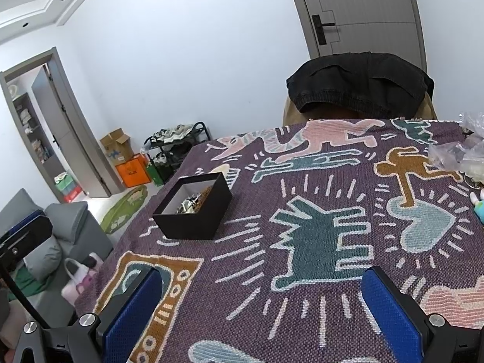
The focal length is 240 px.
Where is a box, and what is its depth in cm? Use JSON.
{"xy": [199, 225], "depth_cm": 36.9}
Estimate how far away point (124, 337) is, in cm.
6.8
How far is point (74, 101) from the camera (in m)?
1.919
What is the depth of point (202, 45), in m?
1.564
